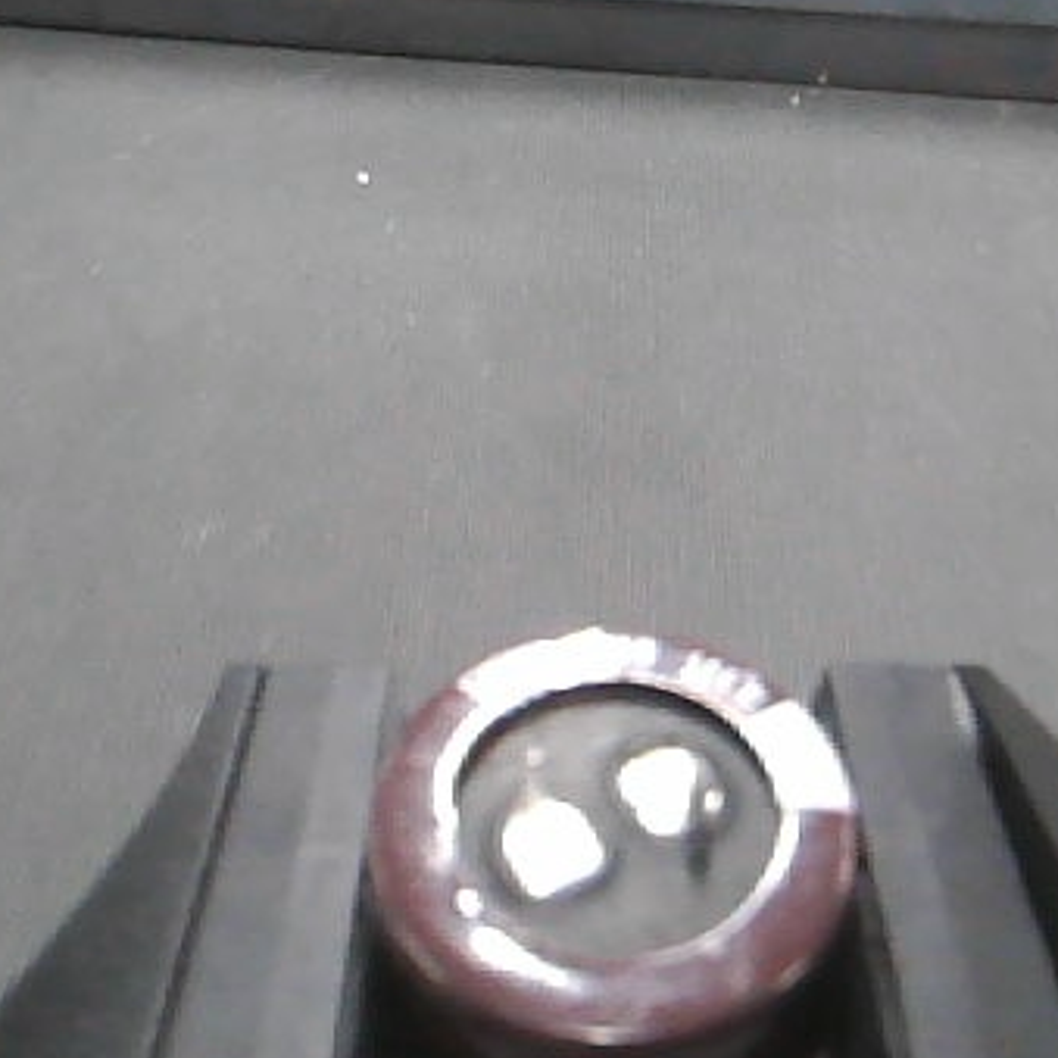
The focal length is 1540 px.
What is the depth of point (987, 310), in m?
0.602
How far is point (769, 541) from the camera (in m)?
0.490
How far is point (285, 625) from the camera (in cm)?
44.9
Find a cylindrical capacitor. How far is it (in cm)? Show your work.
Location: (616, 828)
Opposite edges: (376, 894), (847, 894)
Size in pixels = 847 - 376 = 471 px
Physical size ≈ 2.7 cm
Depth = focal length × physical size / size in pixels = 1540 × 2.7 / 471 = 8.8 cm
